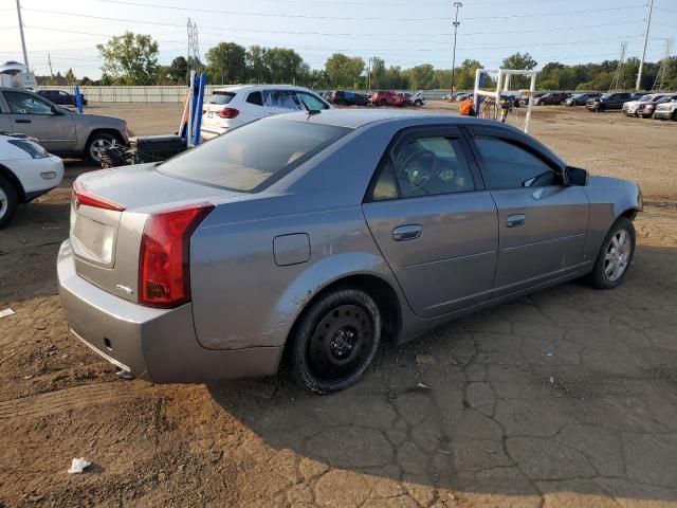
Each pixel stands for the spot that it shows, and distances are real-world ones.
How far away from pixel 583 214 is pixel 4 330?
4493 mm

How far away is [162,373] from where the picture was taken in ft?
8.34

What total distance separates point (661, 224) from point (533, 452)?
20.0ft

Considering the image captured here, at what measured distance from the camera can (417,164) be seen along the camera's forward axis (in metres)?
3.40

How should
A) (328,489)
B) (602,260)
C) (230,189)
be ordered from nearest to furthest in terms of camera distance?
(328,489) < (230,189) < (602,260)

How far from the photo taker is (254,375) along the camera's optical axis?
279cm

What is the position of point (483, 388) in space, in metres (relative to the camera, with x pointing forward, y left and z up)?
(3.28, -0.89, -0.82)

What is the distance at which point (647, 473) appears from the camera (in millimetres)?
2607

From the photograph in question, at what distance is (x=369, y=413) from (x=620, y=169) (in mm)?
12234

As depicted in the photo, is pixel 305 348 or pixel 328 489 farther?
pixel 305 348

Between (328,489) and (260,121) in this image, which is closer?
(328,489)

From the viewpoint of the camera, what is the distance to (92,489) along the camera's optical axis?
2391 millimetres

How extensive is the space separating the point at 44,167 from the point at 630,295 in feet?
22.2

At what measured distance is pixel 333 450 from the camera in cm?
271

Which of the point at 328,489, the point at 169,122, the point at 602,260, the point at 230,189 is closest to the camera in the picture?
the point at 328,489

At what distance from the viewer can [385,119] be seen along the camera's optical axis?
343 centimetres

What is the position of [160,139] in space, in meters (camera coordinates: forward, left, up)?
(7.42, 2.45, 1.58)

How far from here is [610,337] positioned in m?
4.04

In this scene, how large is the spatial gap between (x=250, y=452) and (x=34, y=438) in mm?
1099

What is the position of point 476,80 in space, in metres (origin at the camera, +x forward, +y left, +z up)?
(11.02, -2.82, 3.54)

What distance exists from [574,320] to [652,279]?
1594 mm

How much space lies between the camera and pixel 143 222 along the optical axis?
2496 mm

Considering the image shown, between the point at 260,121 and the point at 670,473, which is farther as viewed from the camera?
the point at 260,121
